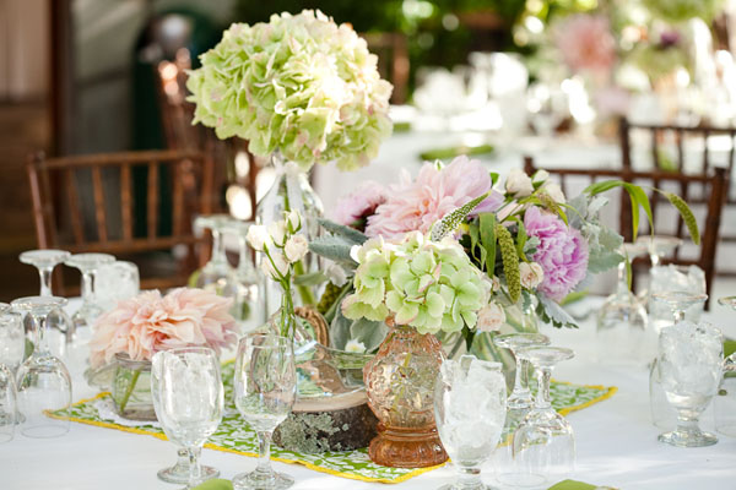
The actual distance between the wine glass at column 42, row 374 and the green patterned table runner at column 322, row 461 is close to 0.35 m.
The actual distance between the footed gold mercury glass vase at column 405, row 398 and the surface at column 491, row 339 is close to 0.19 m.
The actual distance between the surface at column 431, row 195 and the tree stump slice at column 328, row 424 is close to 0.29 m.
The actual distance between the surface at column 191, row 410 and the hydrangea flower arrangement at column 295, row 91 is close to 0.54 m.
As for the surface at column 285, row 178 and the footed gold mercury glass vase at column 405, row 398, the farther away is the surface at column 285, row 178.
Judging by eye, the tree stump slice is 2.01 m from the camera.
The range from the camera to the wine glass at column 42, row 374 is 2.07 m.
